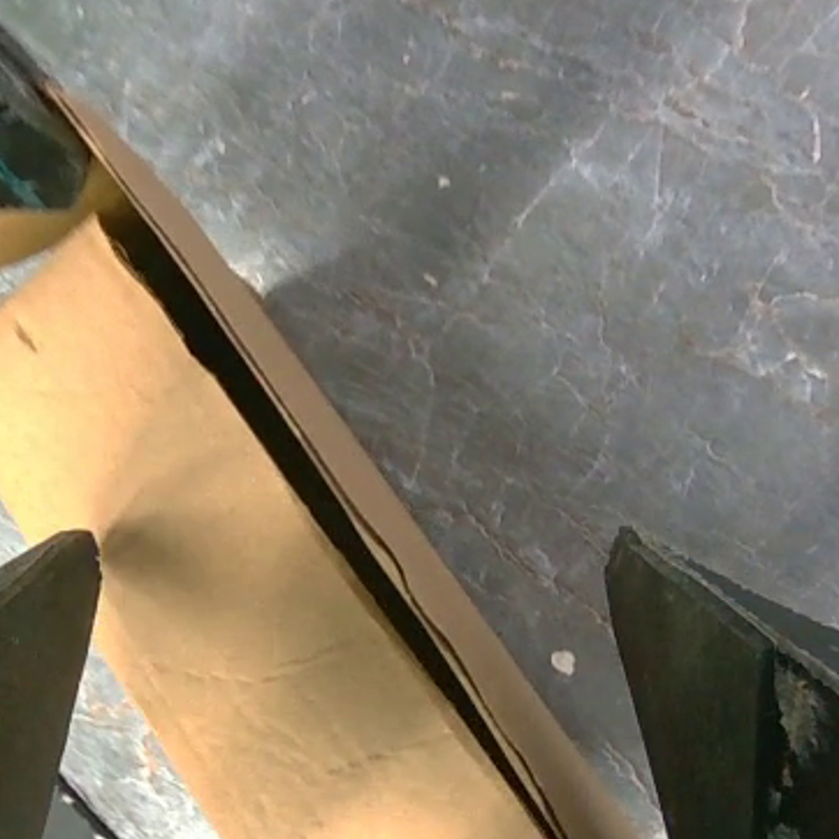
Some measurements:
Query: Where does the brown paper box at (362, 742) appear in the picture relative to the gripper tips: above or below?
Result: The brown paper box at (362, 742) appears below the gripper tips in the picture.
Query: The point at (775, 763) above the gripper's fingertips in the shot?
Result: No.
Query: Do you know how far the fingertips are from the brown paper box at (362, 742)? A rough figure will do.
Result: Close to 0.03 m.
